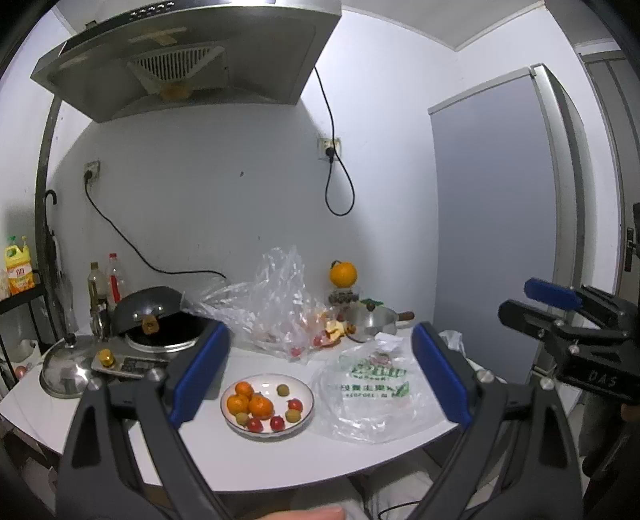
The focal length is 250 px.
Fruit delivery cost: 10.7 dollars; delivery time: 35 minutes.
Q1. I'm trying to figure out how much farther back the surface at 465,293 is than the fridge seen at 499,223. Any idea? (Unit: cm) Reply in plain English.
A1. The distance from the camera to the surface at 465,293 exceeds that to the fridge seen at 499,223 by 14.7 cm.

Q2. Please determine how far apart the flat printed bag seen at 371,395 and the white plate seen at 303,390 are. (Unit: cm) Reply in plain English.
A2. The straight-line distance between the flat printed bag seen at 371,395 and the white plate seen at 303,390 is 14.2 cm.

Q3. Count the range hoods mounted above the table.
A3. There is one range hood.

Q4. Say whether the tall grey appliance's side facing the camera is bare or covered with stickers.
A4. The grey side is bare.

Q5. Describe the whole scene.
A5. A white table stands against a pale wall beneath a metal range hood, holding cookware, plastic bags and a plate of fruit. A tall grey appliance stands to the right, and black gripper arms with blue pads reach in from the foreground.

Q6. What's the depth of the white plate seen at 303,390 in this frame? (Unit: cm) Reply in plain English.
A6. Along the camera's viewing axis, the white plate seen at 303,390 is 43.6 cm out.

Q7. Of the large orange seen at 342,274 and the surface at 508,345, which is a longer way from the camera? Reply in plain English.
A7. Between the large orange seen at 342,274 and the surface at 508,345, the greater distance from the camera belongs to the large orange seen at 342,274.

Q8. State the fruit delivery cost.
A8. 10.7 dollars

